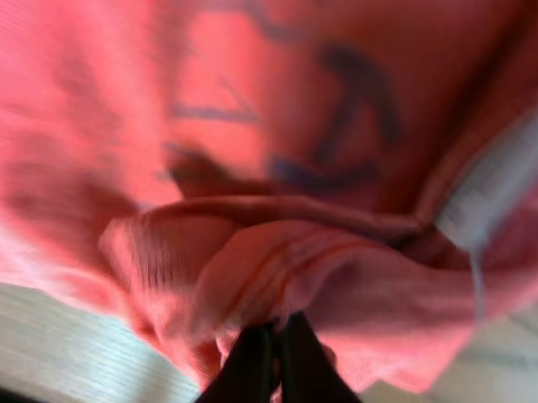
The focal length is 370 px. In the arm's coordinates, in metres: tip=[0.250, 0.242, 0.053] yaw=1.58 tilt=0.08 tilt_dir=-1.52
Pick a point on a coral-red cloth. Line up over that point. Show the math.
Coral-red cloth: at (195, 158)
Spot straight below the gripper: (286, 219)
Gap right in the image ≈ -0.037 m
Gap up in the image ≈ 0.026 m
Image right, in the arm's axes = (cos(yaw), sin(yaw)) = (cos(1.58), sin(1.58)) = (-0.009, 1.000)
Image up, in the arm's axes = (-sin(yaw), cos(yaw)) = (-1.000, -0.009)
Move = gap right × image right + gap up × image up = -0.037 × (-0.009, 1.000) + 0.026 × (-1.000, -0.009) = (-0.026, -0.037) m
Target = tip + move = (0.250, 0.242) + (-0.026, -0.037) = (0.224, 0.205) m
Distance to move = √((-0.026)² + (-0.037)²) = 0.045 m
Lined up before the move (within 0.02 m)? 0.045 ≥ 0.02, so no
